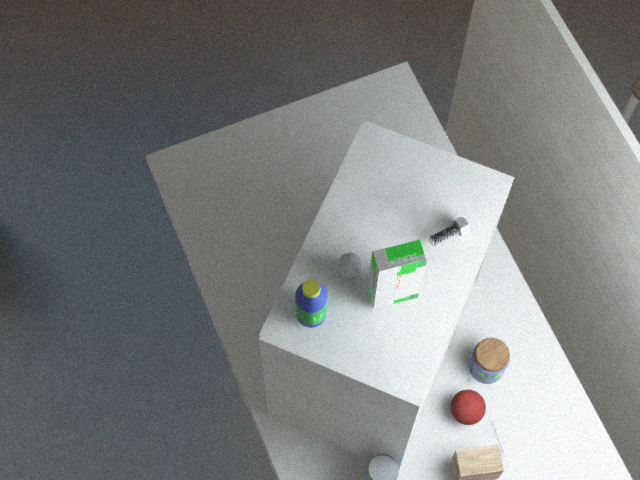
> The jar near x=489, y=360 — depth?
about 7.9 ft
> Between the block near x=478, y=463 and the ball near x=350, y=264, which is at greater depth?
the block
